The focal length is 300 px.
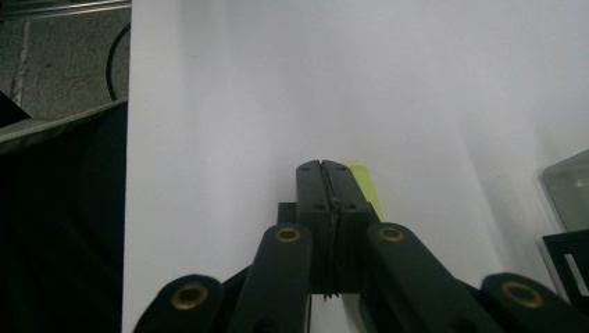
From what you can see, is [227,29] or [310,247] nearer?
[310,247]

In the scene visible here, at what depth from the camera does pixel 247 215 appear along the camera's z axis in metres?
0.113

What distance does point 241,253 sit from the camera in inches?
4.26

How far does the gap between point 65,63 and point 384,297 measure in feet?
3.743

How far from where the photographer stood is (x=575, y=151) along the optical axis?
0.120 meters

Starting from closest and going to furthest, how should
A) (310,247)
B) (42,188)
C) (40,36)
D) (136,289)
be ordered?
(310,247) < (136,289) < (42,188) < (40,36)

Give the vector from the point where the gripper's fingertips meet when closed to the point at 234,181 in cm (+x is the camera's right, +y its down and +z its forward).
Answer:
(-3.2, -0.1, 0.5)

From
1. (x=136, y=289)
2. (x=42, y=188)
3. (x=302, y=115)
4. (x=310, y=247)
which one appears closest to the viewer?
(x=310, y=247)

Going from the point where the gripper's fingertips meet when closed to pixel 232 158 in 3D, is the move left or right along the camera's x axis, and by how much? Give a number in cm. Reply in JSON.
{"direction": "left", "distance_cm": 3.3}

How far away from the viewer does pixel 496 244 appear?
0.108 meters

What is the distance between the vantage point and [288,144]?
0.122m

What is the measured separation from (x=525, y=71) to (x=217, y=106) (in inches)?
5.35

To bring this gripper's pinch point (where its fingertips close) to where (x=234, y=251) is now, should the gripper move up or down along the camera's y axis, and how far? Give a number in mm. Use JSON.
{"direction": "down", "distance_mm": 24}

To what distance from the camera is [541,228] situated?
0.361ft

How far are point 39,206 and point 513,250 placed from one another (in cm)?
27.1

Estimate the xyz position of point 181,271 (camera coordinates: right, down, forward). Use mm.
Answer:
(-40, 37, 107)

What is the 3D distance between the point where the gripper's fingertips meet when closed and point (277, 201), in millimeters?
17

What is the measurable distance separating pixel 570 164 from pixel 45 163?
11.72 inches

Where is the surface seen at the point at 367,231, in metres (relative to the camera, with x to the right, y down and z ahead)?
(0.017, 0.015, 0.070)

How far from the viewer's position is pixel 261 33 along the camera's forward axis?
14.0 centimetres

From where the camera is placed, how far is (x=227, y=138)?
12.3 cm

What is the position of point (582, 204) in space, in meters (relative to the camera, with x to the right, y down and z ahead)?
(0.096, 0.013, 0.099)

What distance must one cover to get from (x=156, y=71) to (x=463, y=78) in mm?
136

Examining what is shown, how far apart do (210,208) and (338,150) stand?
0.178 ft

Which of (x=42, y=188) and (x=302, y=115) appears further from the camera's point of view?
(x=42, y=188)

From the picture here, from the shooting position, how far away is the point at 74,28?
3.075 feet

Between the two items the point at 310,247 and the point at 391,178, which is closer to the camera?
the point at 310,247
